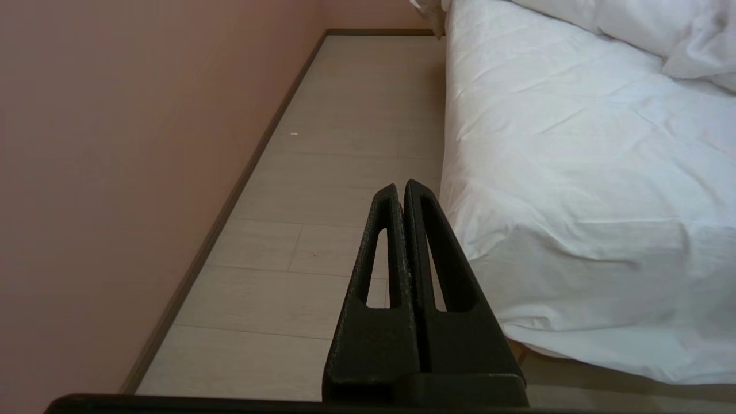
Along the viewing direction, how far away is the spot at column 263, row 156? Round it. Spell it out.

one hundred fifty-six centimetres

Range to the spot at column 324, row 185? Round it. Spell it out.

one hundred forty-two centimetres

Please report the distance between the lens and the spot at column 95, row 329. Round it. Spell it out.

seventy-six centimetres

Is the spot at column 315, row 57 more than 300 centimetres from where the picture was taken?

no

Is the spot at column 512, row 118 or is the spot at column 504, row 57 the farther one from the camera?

the spot at column 504, row 57

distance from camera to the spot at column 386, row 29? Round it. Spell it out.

two hundred fifty-seven centimetres

